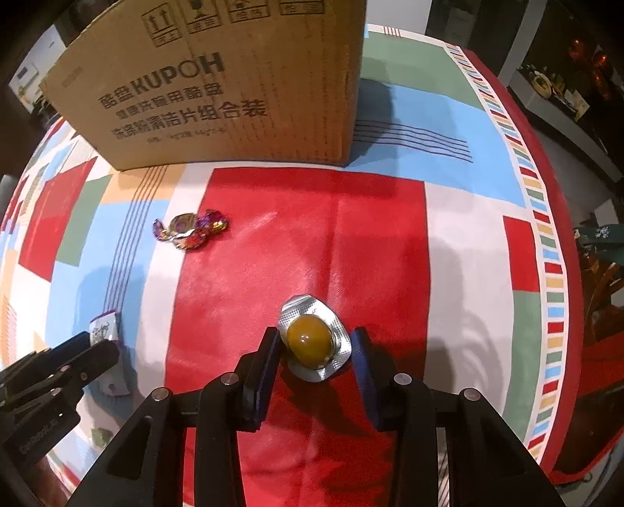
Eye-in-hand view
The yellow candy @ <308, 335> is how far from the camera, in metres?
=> Approximately 0.112 metres.
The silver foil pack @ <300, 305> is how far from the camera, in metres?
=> Approximately 0.125 metres.
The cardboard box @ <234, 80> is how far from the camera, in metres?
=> Approximately 0.087 metres.
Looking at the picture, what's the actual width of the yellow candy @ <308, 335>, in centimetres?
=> Approximately 2.1 centimetres.
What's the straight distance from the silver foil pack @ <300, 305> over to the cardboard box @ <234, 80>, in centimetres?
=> Approximately 12.4 centimetres.
